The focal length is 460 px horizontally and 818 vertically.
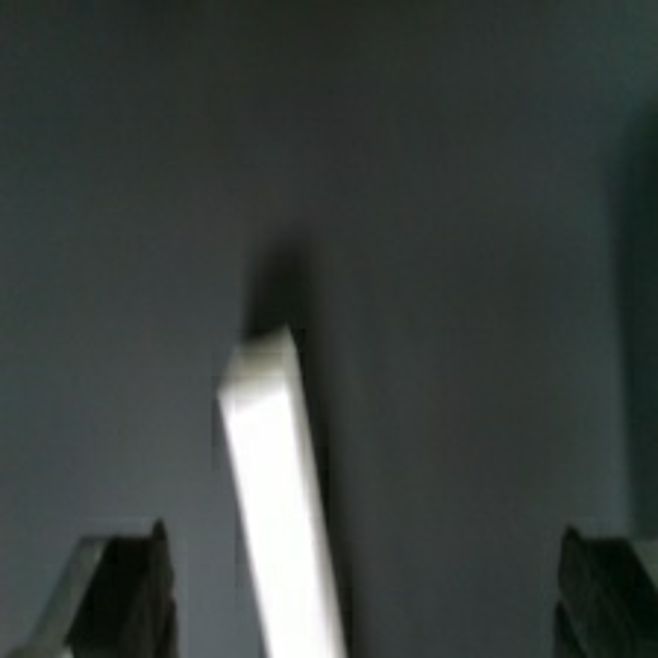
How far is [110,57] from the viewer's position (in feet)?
0.518

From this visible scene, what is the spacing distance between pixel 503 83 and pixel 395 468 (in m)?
0.087

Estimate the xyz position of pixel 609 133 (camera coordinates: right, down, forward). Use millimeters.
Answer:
(96, -37, 162)

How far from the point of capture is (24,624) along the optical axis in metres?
0.185

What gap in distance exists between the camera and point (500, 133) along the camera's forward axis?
16.2 cm

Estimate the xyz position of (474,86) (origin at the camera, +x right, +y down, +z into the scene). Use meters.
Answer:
(0.048, -0.046, 0.160)

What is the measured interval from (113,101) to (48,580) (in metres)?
0.108

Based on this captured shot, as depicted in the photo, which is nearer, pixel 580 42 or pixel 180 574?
pixel 580 42

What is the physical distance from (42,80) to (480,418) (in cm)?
16.9

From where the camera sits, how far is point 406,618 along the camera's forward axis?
0.185 m

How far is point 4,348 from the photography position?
0.559 feet

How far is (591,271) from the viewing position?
0.552 ft

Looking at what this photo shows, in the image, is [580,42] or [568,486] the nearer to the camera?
[580,42]

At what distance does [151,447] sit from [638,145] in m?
0.187

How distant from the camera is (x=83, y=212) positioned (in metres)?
0.165

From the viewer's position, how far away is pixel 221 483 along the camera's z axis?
178 millimetres
